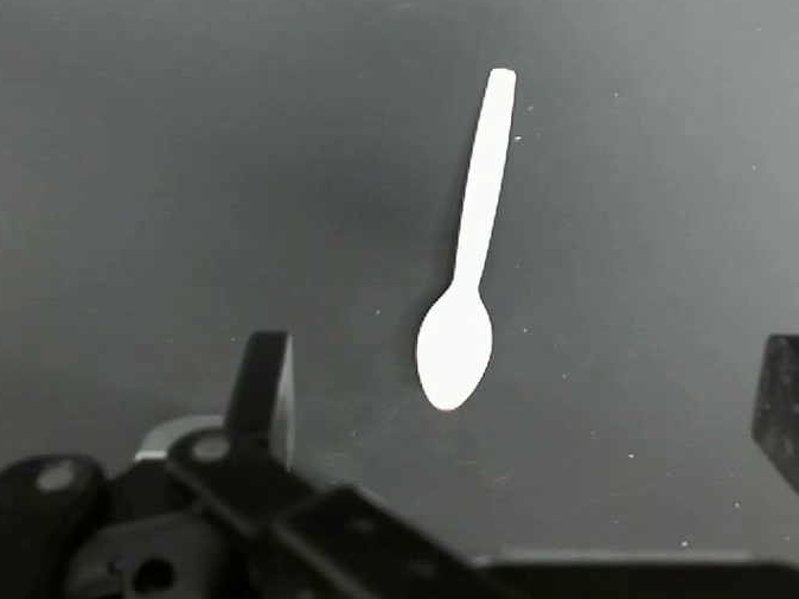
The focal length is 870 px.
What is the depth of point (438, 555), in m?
0.088
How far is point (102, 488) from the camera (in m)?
0.107
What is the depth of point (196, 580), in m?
0.115
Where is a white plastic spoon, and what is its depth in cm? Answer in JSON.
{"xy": [474, 240], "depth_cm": 37.2}
